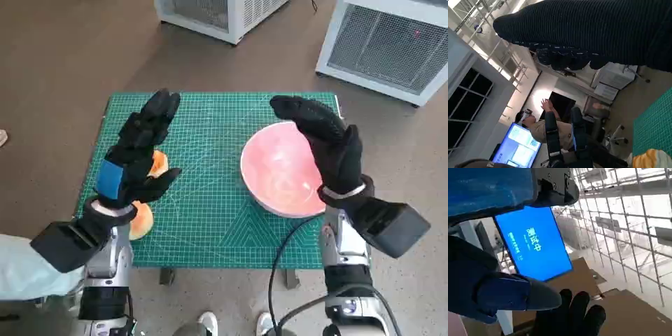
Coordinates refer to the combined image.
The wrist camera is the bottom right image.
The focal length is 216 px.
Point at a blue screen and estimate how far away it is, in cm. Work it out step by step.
Pixel: (534, 243)
Edges: (508, 252), (560, 234)
Size in pixels = √((560 − 508)² + (252 − 234)²) = 55 px
Physical size ≈ 33.0 cm
Depth = focal length × physical size / size in pixels = 216 × 33.0 / 55 = 129.6 cm
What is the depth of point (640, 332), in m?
2.319
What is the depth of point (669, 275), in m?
3.260
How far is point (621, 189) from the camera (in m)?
3.704
